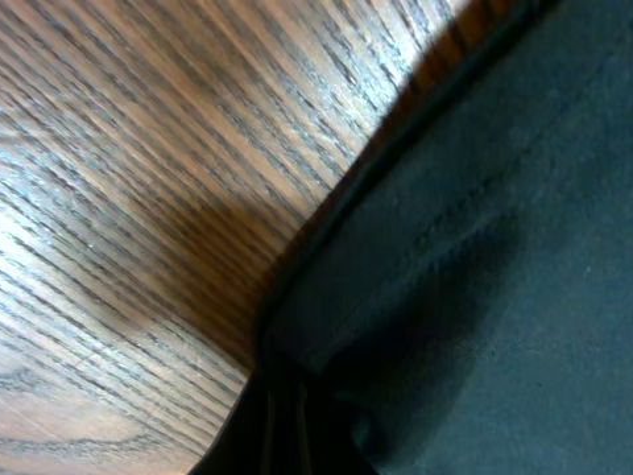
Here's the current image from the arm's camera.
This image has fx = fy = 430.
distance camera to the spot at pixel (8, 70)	6 cm.
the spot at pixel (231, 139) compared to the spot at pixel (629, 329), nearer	The spot at pixel (231, 139).
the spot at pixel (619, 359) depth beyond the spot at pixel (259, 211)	3 cm.
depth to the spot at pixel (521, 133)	8 cm.
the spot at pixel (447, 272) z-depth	9 cm.
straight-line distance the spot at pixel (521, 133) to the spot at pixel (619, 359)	7 cm.
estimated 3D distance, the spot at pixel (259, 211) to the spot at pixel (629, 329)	9 cm.
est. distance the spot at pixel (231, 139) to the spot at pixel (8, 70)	3 cm.
